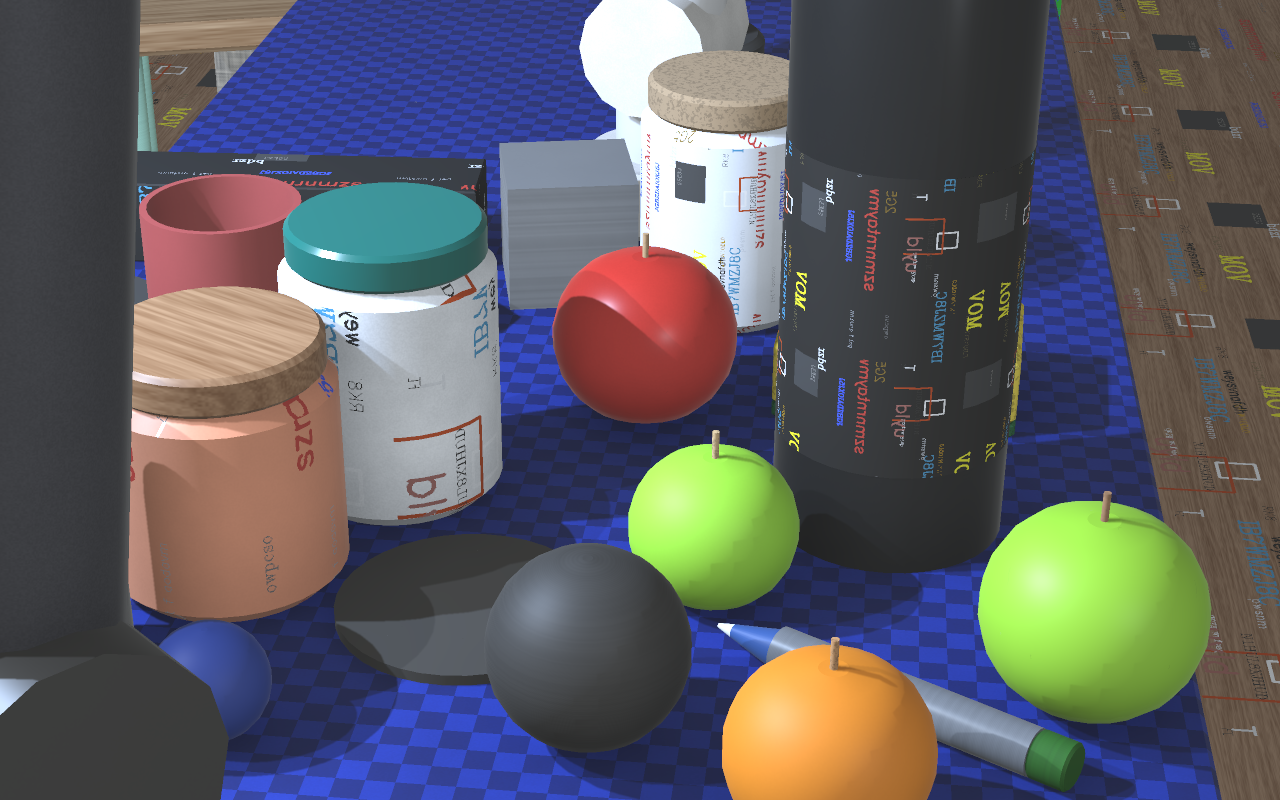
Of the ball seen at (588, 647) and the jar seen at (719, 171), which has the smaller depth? the ball
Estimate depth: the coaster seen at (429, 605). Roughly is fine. 768 mm
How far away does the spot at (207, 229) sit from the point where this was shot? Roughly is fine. 947 mm
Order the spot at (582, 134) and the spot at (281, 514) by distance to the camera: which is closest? the spot at (281, 514)
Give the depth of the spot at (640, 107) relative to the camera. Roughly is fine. 1044 mm
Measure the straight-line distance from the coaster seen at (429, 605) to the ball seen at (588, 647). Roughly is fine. 124 mm
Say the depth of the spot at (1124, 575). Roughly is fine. 678 mm
